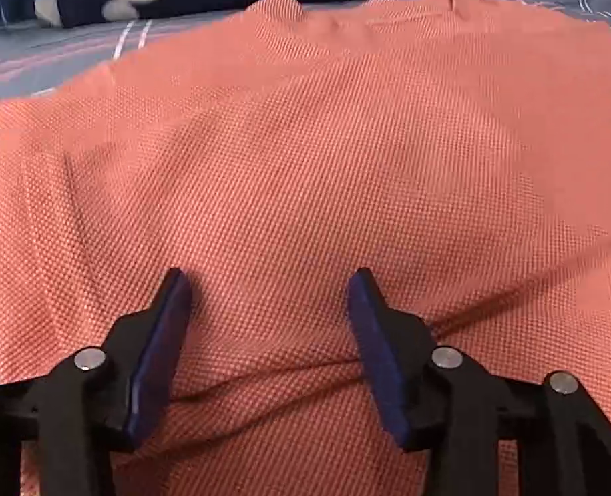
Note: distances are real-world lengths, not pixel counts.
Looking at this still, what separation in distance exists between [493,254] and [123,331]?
107mm

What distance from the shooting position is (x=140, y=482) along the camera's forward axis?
8.5 cm

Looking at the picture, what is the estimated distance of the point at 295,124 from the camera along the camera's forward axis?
5.60 inches

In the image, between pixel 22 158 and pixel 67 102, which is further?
pixel 67 102

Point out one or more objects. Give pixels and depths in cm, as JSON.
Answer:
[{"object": "pink shirt", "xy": [342, 158], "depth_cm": 13.4}]

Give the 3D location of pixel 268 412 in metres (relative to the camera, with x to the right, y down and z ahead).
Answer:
(-0.008, 0.042, 0.097)

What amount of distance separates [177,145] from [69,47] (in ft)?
0.462

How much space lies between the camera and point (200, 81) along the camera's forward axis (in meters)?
0.159

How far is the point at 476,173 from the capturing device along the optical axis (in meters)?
0.136

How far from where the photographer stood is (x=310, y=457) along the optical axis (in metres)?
0.094

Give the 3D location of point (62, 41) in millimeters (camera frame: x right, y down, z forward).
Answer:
(-162, -133, 211)

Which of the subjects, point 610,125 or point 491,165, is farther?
point 610,125

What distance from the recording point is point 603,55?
20.5cm

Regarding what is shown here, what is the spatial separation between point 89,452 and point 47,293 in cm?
6.2

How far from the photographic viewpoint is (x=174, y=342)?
3.71 inches

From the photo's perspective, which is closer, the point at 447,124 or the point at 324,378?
the point at 324,378

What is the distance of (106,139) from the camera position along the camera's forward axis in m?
0.133

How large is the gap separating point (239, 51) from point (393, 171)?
0.096m
